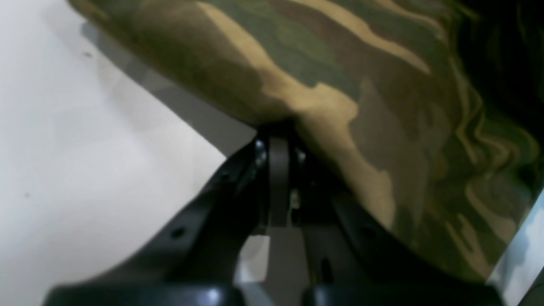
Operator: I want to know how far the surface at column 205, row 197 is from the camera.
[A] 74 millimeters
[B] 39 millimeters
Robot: [A]
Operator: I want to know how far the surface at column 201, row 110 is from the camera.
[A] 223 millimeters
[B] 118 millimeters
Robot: [B]
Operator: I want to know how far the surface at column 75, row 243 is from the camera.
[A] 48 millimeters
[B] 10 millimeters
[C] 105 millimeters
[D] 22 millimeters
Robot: [C]
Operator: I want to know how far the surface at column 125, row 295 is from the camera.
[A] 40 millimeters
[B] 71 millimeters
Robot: [A]
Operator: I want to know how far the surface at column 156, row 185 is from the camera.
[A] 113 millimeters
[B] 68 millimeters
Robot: [A]
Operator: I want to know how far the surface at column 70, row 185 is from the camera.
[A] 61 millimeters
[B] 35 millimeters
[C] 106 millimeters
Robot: [C]
